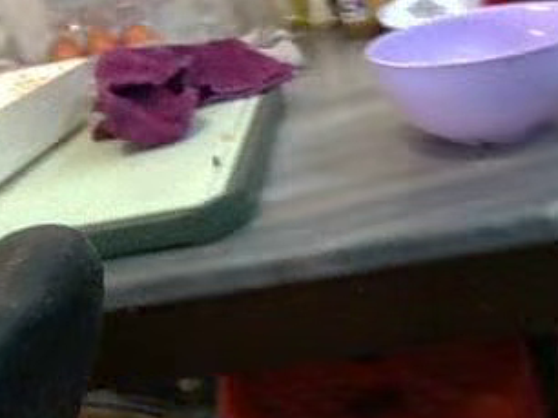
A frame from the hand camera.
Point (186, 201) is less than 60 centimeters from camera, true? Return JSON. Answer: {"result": true}
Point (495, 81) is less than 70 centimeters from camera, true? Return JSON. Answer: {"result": true}
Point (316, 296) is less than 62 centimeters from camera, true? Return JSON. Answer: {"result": true}
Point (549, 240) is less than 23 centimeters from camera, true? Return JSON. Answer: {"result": false}
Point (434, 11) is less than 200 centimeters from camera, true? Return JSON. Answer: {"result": true}
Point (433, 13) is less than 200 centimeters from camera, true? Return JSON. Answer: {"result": true}
